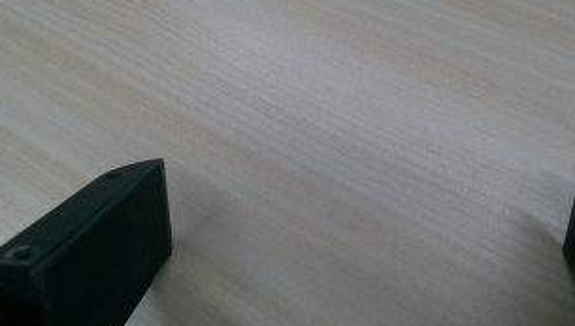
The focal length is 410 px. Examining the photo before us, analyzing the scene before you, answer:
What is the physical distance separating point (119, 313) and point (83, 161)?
0.182ft

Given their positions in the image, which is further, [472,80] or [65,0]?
[65,0]

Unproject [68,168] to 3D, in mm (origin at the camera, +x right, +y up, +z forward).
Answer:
(-56, -1, 111)

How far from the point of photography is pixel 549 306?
87 mm

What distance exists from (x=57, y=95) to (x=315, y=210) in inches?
3.19

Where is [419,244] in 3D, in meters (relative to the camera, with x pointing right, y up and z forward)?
(0.031, -0.019, 0.096)

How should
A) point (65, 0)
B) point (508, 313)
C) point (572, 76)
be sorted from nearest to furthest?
point (508, 313) < point (572, 76) < point (65, 0)

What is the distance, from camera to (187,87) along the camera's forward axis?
0.391ft

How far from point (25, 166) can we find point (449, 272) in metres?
0.110

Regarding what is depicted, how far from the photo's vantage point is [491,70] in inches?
4.47

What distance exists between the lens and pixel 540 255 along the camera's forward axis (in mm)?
92

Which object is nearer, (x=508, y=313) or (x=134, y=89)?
(x=508, y=313)

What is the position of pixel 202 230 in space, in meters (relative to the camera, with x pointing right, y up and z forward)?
(-0.020, -0.016, 0.102)

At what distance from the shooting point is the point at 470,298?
3.52 inches

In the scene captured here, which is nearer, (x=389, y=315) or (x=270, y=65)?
(x=389, y=315)

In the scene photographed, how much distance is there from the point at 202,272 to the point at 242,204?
0.018 metres

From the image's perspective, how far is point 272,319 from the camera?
0.092 m

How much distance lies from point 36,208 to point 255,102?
0.060m

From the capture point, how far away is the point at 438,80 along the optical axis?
11.4 centimetres

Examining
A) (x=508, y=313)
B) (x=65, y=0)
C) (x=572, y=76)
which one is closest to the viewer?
(x=508, y=313)

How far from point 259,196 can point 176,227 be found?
21 millimetres

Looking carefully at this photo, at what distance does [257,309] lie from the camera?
93mm

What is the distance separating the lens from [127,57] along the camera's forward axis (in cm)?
12.5
